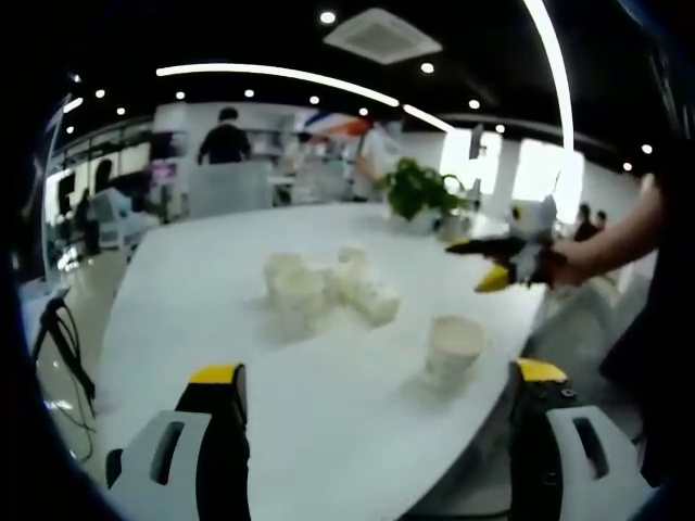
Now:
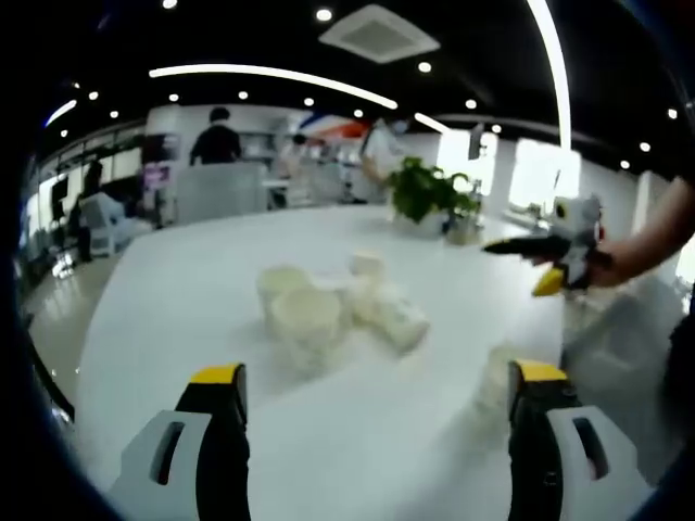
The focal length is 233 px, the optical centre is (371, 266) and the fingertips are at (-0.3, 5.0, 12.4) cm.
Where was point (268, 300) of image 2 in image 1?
[272, 275]
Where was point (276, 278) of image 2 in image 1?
[279, 261]
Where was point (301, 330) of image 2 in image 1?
[295, 298]
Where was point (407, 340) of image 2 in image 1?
[380, 314]
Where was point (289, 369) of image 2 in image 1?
[285, 333]
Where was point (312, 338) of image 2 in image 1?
[304, 306]
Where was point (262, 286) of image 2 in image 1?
[267, 266]
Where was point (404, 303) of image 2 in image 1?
[380, 284]
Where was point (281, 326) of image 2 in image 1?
[282, 298]
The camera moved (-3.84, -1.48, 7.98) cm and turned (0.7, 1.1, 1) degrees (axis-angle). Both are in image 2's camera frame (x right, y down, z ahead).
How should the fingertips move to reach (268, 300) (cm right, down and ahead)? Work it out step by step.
Same point in image 1: (272, 275)
Lens distortion: too large to triangulate
Estimated depth ≈ 26.2 cm
Right of the camera ≈ -12.6 cm
Down from the camera ≈ 4.1 cm
From the fingertips = (right, down, depth) − fingertips = (-12.6, 4.1, 26.2) − (-0.3, 5.0, 12.4) = (-12.3, -0.9, 13.8) cm
Between the fingers? no
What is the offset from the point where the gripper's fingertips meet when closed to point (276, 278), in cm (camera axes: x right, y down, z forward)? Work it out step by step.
Same point in image 1: (279, 261)
Lens distortion: too large to triangulate
Estimated depth ≈ 28.6 cm
Right of the camera ≈ -12.5 cm
Down from the camera ≈ 1.5 cm
From the fingertips = (right, down, depth) − fingertips = (-12.5, 1.5, 28.6) − (-0.3, 5.0, 12.4) = (-12.2, -3.5, 16.2) cm
Between the fingers? no
